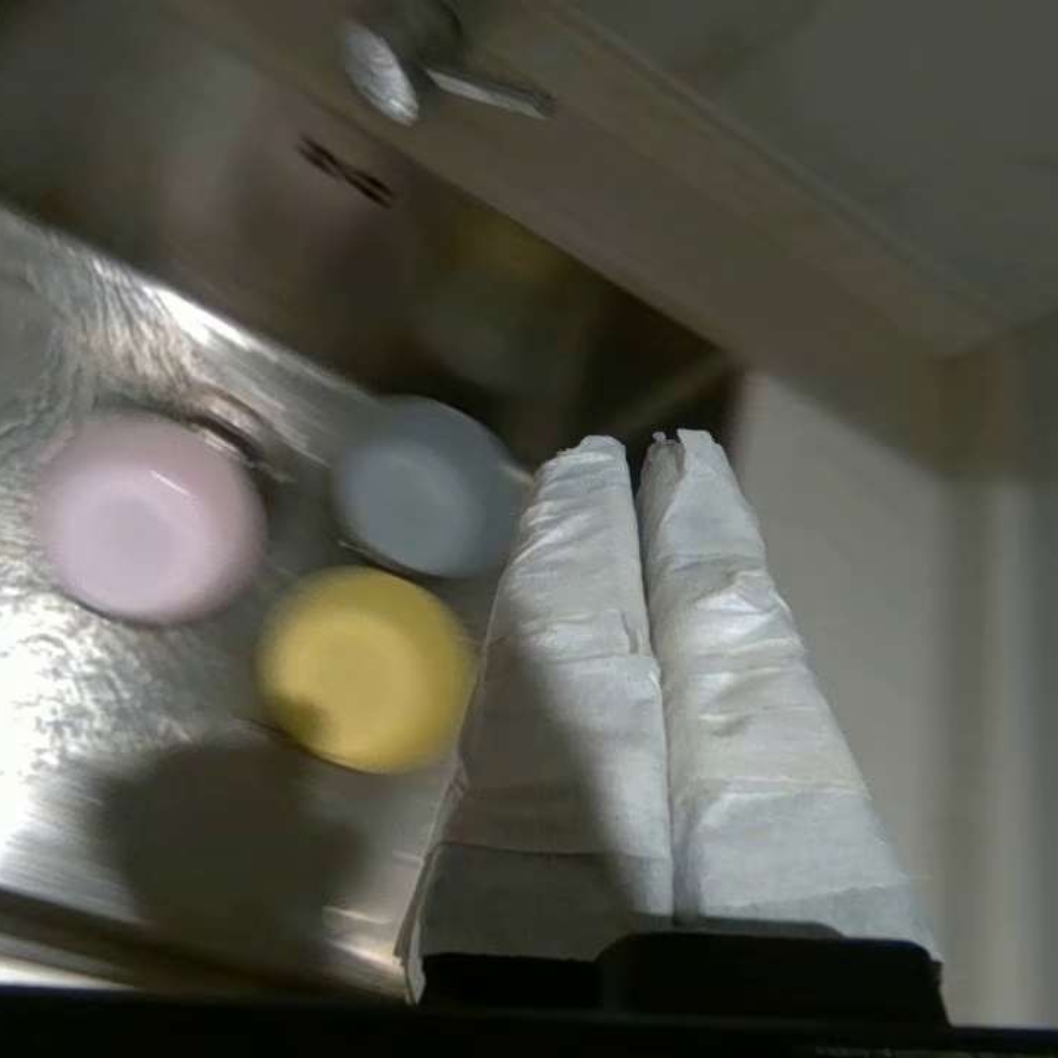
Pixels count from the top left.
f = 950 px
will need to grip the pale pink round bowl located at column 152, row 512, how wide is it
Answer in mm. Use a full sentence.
The real width of the pale pink round bowl located at column 152, row 512 is roughly 134 millimeters.
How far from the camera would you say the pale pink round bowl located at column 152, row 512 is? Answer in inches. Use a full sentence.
The camera is separated from the pale pink round bowl located at column 152, row 512 by 23.3 inches.
